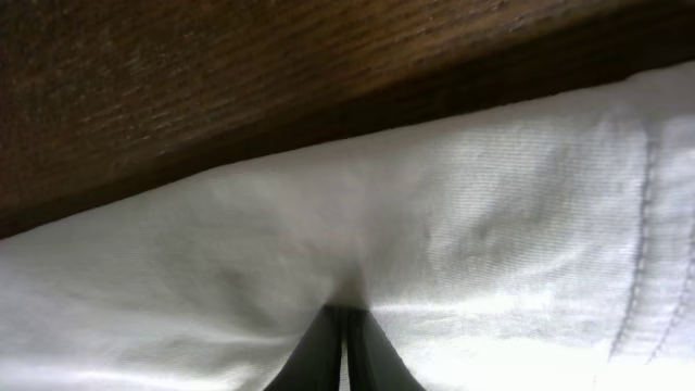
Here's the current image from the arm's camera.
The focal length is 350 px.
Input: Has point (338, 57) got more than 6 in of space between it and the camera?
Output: nope
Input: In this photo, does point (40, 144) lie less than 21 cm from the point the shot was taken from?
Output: yep
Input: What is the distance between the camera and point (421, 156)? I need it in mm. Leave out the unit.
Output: 69
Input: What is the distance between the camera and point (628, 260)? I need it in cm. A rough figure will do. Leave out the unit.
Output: 7
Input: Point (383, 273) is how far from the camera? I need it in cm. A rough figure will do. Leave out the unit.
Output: 8
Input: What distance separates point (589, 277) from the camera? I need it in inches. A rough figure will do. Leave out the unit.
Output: 3
